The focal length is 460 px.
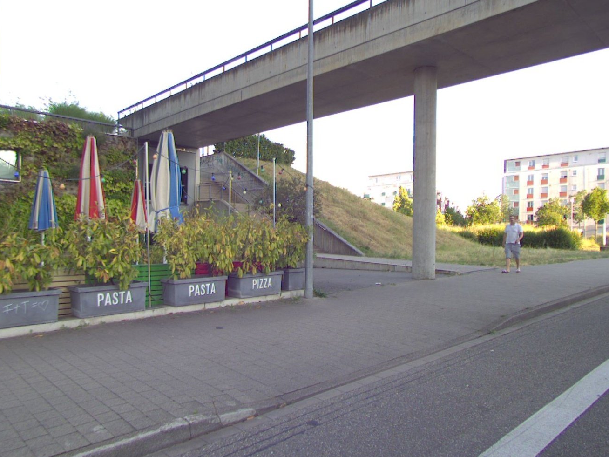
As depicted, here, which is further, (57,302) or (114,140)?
(114,140)

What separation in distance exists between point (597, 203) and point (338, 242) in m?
38.7

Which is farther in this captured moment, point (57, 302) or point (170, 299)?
point (170, 299)

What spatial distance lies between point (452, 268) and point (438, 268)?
101cm

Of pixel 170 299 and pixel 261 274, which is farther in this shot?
pixel 261 274

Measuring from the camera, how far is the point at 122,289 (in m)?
6.44

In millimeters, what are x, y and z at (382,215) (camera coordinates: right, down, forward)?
(4900, -794, 29717)

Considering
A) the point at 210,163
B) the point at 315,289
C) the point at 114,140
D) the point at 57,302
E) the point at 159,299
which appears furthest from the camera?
the point at 210,163

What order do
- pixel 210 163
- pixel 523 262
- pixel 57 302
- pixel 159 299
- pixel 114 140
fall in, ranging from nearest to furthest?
1. pixel 57 302
2. pixel 159 299
3. pixel 523 262
4. pixel 114 140
5. pixel 210 163

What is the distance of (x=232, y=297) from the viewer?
7950 millimetres

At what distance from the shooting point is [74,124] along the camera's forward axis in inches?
737

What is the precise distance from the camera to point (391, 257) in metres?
18.9

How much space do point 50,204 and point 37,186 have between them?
2.45ft

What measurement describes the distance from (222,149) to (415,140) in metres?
16.9

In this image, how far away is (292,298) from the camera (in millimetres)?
8589

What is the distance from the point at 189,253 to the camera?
719 cm

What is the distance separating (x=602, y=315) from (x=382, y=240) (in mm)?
14940

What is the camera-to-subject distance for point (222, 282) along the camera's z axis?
770cm

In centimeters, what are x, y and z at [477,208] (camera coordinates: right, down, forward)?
(2606, -284, 7260)

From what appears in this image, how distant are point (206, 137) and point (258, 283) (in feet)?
48.4

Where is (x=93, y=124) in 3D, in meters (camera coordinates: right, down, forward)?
(-10.72, -5.08, 22.64)

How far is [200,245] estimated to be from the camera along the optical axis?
7.61 meters

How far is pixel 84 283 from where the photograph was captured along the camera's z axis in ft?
21.3
